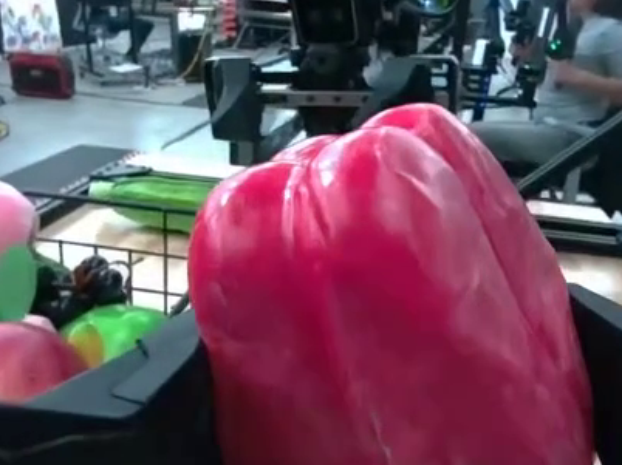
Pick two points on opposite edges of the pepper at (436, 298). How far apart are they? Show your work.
Physical span ≈ 6.5 cm
Edge pixels: (192, 298), (568, 298)
Span in pixels = 568 − 192 = 376 px
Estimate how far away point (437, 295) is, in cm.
7.3
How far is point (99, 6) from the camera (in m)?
4.74
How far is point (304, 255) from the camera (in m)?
0.07
